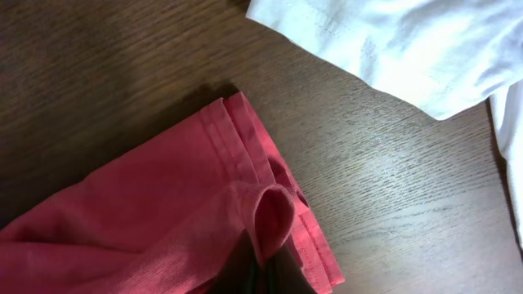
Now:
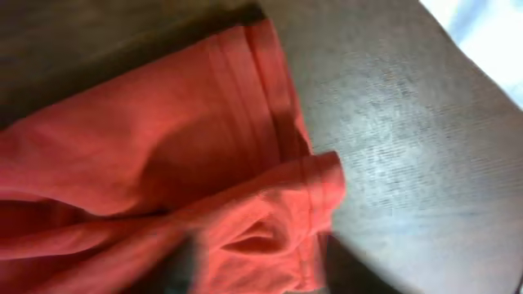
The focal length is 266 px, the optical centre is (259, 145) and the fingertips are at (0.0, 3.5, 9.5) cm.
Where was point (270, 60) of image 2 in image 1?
[242, 117]
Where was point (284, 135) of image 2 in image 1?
[261, 167]
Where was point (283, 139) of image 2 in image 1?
[261, 169]
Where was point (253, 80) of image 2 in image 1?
[233, 132]
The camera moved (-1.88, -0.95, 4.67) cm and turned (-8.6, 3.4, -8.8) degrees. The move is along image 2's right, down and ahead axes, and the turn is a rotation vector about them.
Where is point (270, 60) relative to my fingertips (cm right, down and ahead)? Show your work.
Same point in image 1: (242, 117)
Lens distortion: small
Without the rotation = (242, 117) rotated by (8.6, -3.4, 8.8) degrees = (233, 72)
Parallax in x = 233 - 270 = -37 px
Pixels from centre = 233 - 259 = -26 px
Depth = (focal length × move right - pixels from centre × move ahead) / parallax = (266 × (-1.88) - (-26) × 4.67) / (-37) = (-500.08 - (-121.42)) / (-37) = -378.66 / (-37) = 10.2 cm
Right of the camera = (x - centre x) × depth / focal length = (270 - 259) × 10.2 / 266 = 0.4 cm
Down from the camera = (y - centre y) × depth / focal length = (60 - 145) × 10.2 / 266 = -3.3 cm
Offset = (right, down, depth) - fingertips = (0.4, -3.3, 10.2) - (0.0, 3.5, 9.5) = (0.4, -6.8, 0.7) cm
Would closing now pinch that exact spot? no
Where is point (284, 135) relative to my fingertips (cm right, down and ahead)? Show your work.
Same point in image 1: (261, 167)
Lens distortion: small
Without the rotation = (261, 167) rotated by (8.6, -3.4, 8.8) degrees = (245, 126)
Parallax in x = 245 - 284 = -39 px
Pixels from centre = 245 - 259 = -14 px
Depth = (focal length × move right - pixels from centre × move ahead) / parallax = (266 × (-1.88) - (-14) × 4.67) / (-39) = (-500.08 - (-65.38)) / (-39) = -434.7 / (-39) = 11.1 cm
Right of the camera = (x - centre x) × depth / focal length = (284 - 259) × 11.1 / 266 = 1.0 cm
Down from the camera = (y - centre y) × depth / focal length = (135 - 145) × 11.1 / 266 = -0.4 cm
Offset = (right, down, depth) - fingertips = (1.0, -0.4, 11.1) - (0.0, 3.5, 9.5) = (1.0, -3.9, 1.6) cm
Would closing now pinch that exact spot? no
